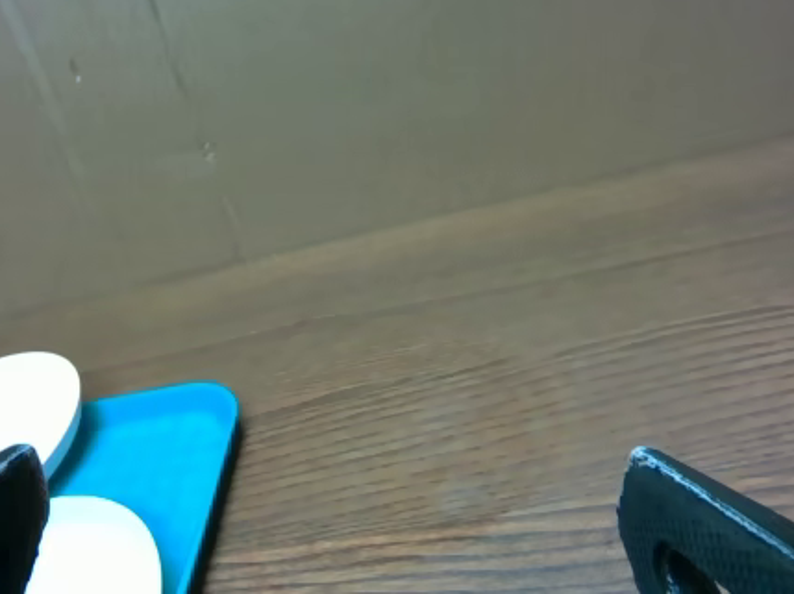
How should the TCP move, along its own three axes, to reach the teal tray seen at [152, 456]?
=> Left by 4.7 inches, then down by 8.3 inches, then forward by 9.2 inches.
